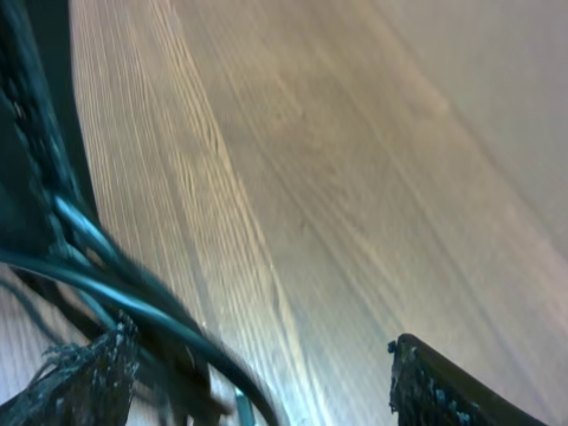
**Tell me the distance between the camera and pixel x=264, y=373. Answer in a sentence.**
Pixel x=264, y=373 has a depth from the camera of 342mm.

**the depth at pixel x=566, y=296? Answer in a sentence.**
By my estimate, pixel x=566, y=296 is 464mm from the camera.

**Judging from the image, how far is pixel x=186, y=33 from pixel x=566, y=296? Answer in a sentence.**
Pixel x=186, y=33 and pixel x=566, y=296 are 611mm apart.

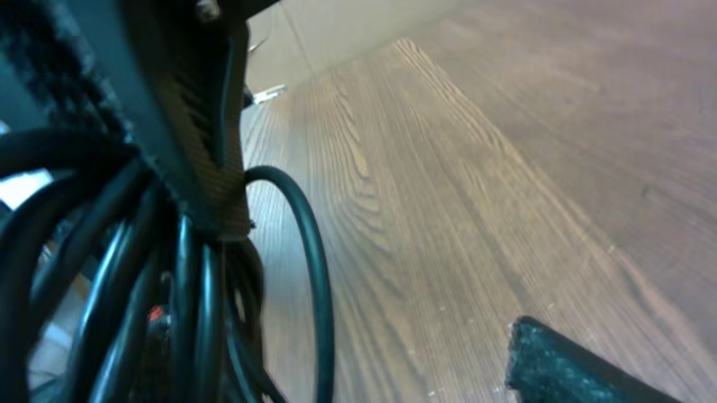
**Tell me the distance between the camera and pixel x=579, y=72. Answer in a sentence.**
Pixel x=579, y=72 has a depth from the camera of 451mm.

**the depth at pixel x=160, y=137? Answer in a sentence.**
By my estimate, pixel x=160, y=137 is 64mm from the camera.

**Judging from the image, how far is pixel x=351, y=190 from pixel x=160, y=137? Answer in a sentence.**
Pixel x=351, y=190 and pixel x=160, y=137 are 385mm apart.

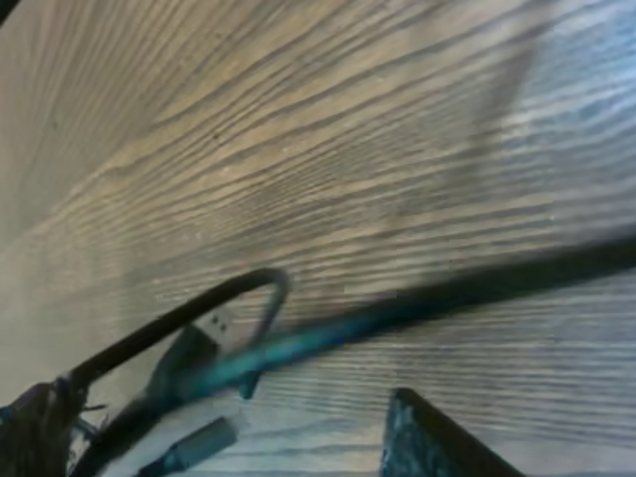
**Tell me the distance between the camera and pixel x=531, y=310. Answer in a sentence.**
Pixel x=531, y=310 has a depth from the camera of 168mm.

**the depth at pixel x=51, y=243? Answer in a sentence.**
By my estimate, pixel x=51, y=243 is 437mm from the camera.

**Judging from the image, how far is pixel x=115, y=392 from pixel x=318, y=249? Answer in a sentence.**
Pixel x=115, y=392 and pixel x=318, y=249 are 291mm apart.

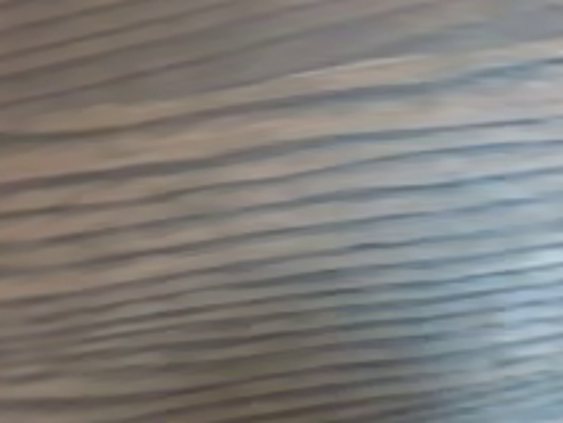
**Tell me the distance between the camera and pixel x=43, y=165. Answer in a sentence.**
Pixel x=43, y=165 has a depth from the camera of 193mm.

**the depth at pixel x=559, y=329? Answer in a sentence.**
By my estimate, pixel x=559, y=329 is 173mm from the camera.

**Judging from the image, how far is pixel x=231, y=75 from pixel x=421, y=112? Answer in a sentence.**
Pixel x=231, y=75 and pixel x=421, y=112 are 41mm apart.

